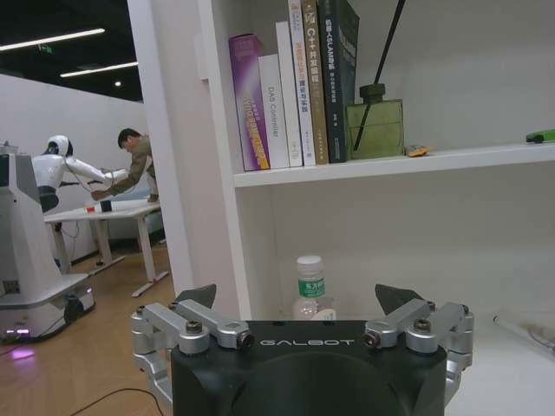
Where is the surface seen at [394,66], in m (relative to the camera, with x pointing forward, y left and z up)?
(0.640, -0.217, 0.278)

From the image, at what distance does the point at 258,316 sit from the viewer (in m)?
0.568

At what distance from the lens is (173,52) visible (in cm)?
71.6

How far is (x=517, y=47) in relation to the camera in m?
0.599

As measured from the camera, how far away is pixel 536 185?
2.086 ft

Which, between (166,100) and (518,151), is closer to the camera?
(518,151)

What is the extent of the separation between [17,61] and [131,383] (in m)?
5.676

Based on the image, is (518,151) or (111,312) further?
(111,312)

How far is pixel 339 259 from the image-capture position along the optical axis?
28.81 inches

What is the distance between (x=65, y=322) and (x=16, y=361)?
37.2 cm

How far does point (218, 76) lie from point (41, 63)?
244.83 inches

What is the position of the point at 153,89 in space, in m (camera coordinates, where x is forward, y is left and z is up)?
(0.730, 0.272, 0.266)

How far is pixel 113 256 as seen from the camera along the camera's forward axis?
4.187m

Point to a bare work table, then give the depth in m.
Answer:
[105, 217], 2.978 m

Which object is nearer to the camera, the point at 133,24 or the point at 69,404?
the point at 133,24

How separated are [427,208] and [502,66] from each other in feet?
0.935

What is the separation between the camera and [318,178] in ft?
1.550

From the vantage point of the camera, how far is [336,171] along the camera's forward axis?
0.464 meters
